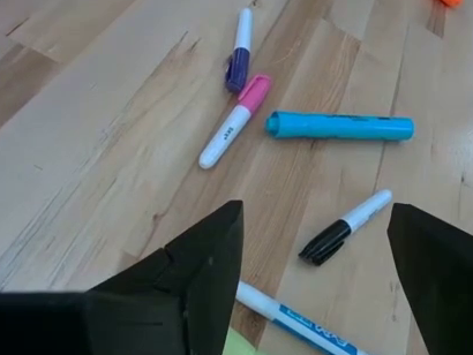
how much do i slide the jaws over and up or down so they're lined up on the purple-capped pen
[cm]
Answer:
left: 4.5, up: 2.2
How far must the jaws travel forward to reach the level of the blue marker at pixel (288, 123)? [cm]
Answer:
14.9
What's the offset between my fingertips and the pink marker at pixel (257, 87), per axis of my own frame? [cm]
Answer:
left: 3.0, up: 1.0, forward: 16.8
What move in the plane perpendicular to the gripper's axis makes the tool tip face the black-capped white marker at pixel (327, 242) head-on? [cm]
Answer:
right: 1.5, down: 7.2
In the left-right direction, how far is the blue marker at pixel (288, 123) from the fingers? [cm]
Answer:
left: 0.8
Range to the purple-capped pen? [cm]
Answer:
26.8
